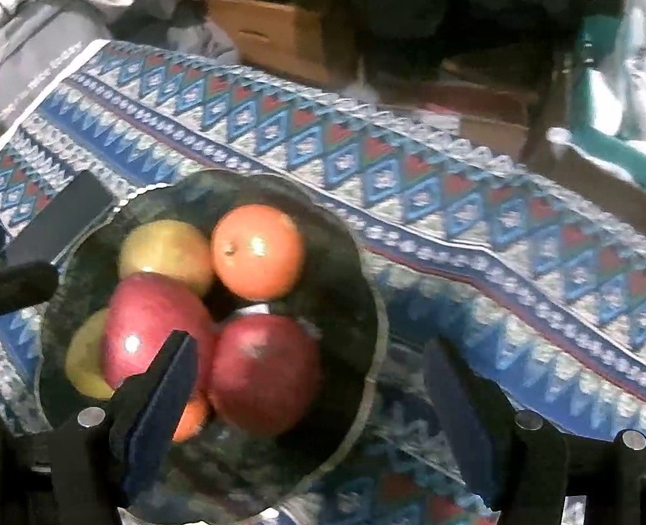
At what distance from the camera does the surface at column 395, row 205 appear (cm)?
Approximately 29.3 cm
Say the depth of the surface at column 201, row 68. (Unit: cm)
Approximately 36.3 cm
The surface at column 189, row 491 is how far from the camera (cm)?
Approximately 21.9 cm
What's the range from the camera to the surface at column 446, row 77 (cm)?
Approximately 66.8 cm
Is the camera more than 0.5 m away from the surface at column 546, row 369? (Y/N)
N
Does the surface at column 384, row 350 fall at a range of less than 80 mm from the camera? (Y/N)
N
